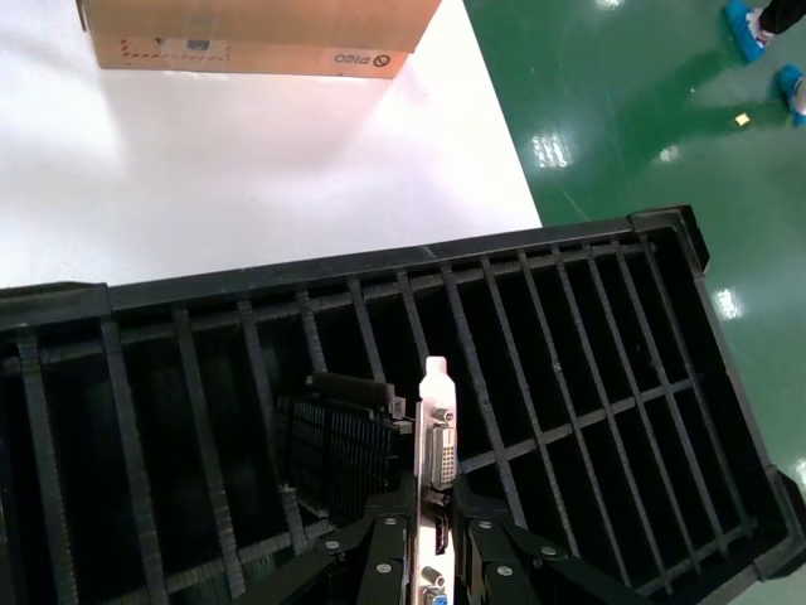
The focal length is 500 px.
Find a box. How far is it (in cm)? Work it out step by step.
Pixel: (365, 38)
Edges: (92, 39), (420, 39)
Size in pixels = 420 - 92 = 328 px
Real size ≈ 29.9 cm
Distance = focal length · real size / size in pixels = 500 · 29.9 / 328 = 45.6 cm
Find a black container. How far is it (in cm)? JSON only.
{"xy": [606, 416], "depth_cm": 41.6}
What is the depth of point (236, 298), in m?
0.311
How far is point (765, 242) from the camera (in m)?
2.093
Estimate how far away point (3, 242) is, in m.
0.377
